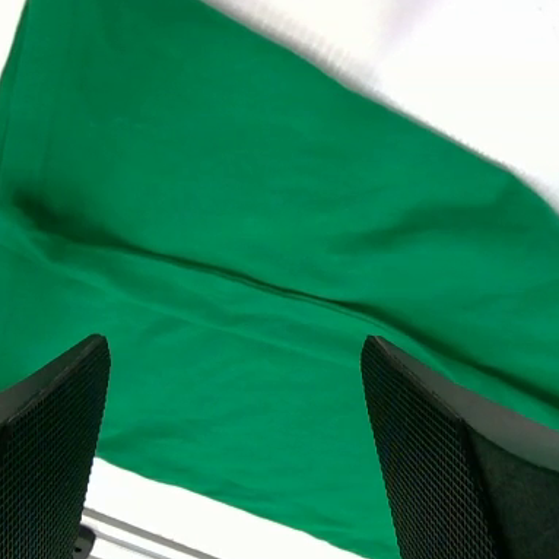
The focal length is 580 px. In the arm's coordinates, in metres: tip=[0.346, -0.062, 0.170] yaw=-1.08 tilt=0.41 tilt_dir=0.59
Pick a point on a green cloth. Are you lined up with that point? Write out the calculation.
Green cloth: at (189, 197)
Going straight down, the gripper lands at: (248, 178)
Error right in the picture: about -0.030 m
Error up in the picture: about -0.011 m
Picture right, in the arm's axes = (cos(yaw), sin(yaw)) = (cos(-1.08), sin(-1.08)) = (0.471, -0.882)
Picture up, in the arm's axes = (-sin(yaw), cos(yaw)) = (0.882, 0.471)
Move = error right * picture right + error up * picture up = -0.030 * (0.471, -0.882) + (-0.011) * (0.882, 0.471) = (-0.024, 0.021) m
New position = tip + move = (0.346, -0.062) + (-0.024, 0.021) = (0.322, -0.041) m
Length of the move = sqrt((-0.024)^2 + 0.021^2) = 0.032 m
Lined up (within 0.02 m)? 0.032 >= 0.02, so no
